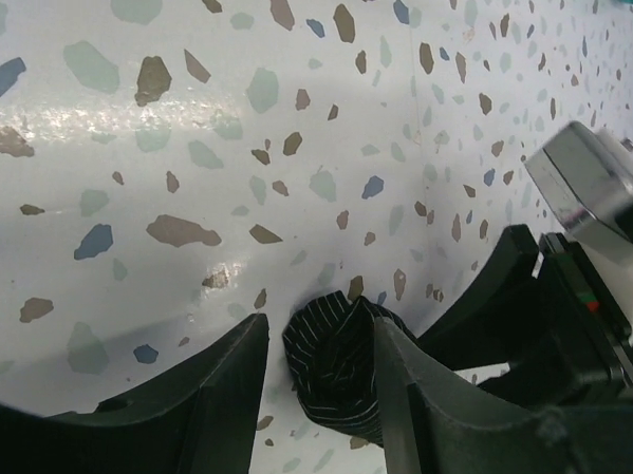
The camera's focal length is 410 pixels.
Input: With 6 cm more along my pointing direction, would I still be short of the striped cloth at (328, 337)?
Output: no
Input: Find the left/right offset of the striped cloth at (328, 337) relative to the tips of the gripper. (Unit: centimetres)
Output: right: 0.1 cm
